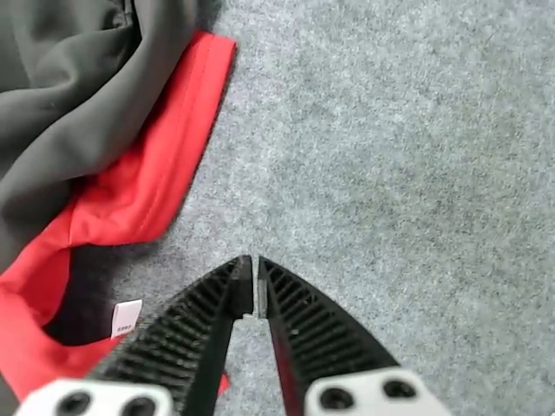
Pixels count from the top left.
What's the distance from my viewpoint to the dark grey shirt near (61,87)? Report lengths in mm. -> 161 mm
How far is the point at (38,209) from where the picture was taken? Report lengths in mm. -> 166 mm
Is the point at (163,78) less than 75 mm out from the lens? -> No
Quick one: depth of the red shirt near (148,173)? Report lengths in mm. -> 175 mm
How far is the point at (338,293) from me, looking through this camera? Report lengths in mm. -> 191 mm
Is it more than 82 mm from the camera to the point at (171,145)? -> Yes
